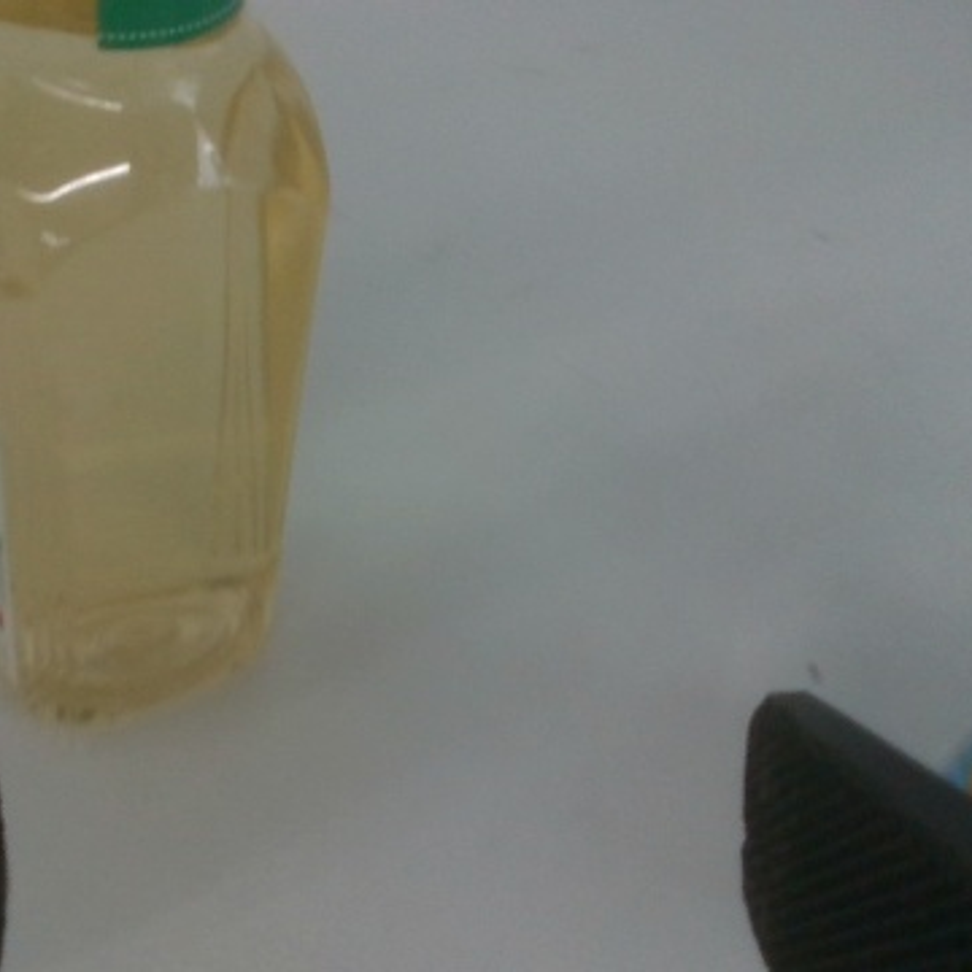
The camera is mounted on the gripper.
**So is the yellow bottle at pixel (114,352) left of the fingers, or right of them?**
Left.

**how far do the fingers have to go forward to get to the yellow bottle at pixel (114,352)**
8.6 centimetres.

